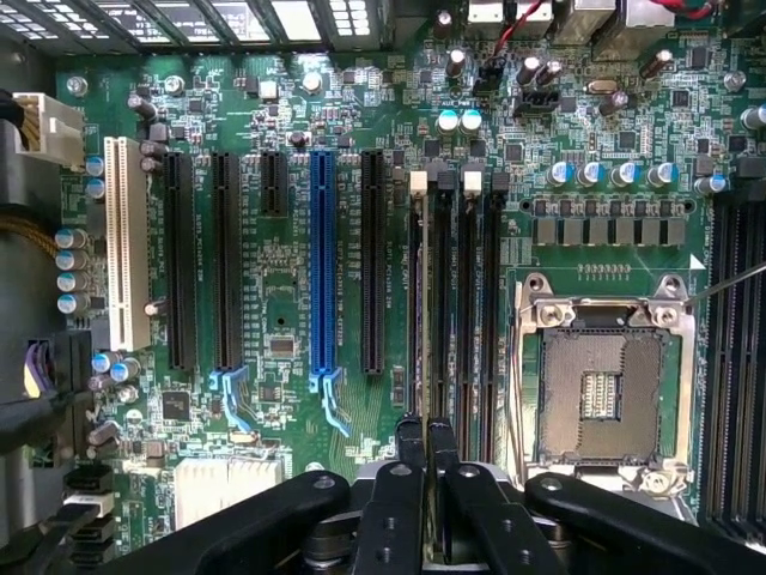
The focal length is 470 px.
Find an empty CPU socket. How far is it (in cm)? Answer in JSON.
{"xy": [602, 389], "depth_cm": 19.7}
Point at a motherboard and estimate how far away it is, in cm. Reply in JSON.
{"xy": [289, 349], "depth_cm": 20.3}
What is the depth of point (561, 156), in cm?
19.3
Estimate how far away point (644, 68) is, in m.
0.186
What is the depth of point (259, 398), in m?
0.205
